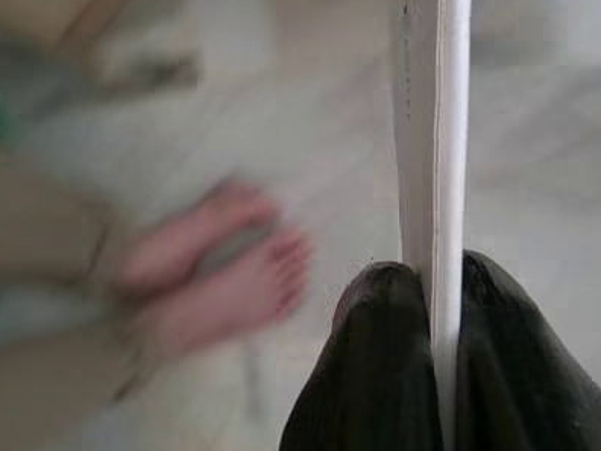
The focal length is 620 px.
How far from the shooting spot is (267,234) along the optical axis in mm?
734

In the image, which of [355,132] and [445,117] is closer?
[445,117]

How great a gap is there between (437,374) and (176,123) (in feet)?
2.630

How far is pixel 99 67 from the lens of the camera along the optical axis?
888 millimetres

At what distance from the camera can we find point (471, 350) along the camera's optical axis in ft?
0.218

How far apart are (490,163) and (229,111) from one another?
354 millimetres

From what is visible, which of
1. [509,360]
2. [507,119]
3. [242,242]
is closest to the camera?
[509,360]

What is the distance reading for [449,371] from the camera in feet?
0.232

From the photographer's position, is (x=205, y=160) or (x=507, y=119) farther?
(x=205, y=160)

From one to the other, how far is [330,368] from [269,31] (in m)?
0.789

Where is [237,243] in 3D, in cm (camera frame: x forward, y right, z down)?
(75.2, -7.4, 2.2)

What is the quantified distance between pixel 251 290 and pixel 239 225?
82 mm

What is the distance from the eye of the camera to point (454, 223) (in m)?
0.070

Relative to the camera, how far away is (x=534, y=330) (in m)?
0.066

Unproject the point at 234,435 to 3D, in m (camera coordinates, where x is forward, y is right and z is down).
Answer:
(0.755, -0.079, 0.255)

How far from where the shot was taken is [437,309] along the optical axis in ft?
0.231

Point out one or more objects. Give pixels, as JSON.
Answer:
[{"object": "thin flat white sheet", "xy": [433, 53]}]

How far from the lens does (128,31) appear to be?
34.64 inches
